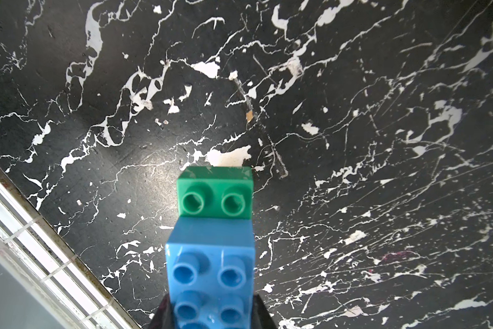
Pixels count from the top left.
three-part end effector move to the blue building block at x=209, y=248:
left: 0 cm, then up: 4 cm, then back: 1 cm
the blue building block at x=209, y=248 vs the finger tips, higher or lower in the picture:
higher
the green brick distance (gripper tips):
5 cm
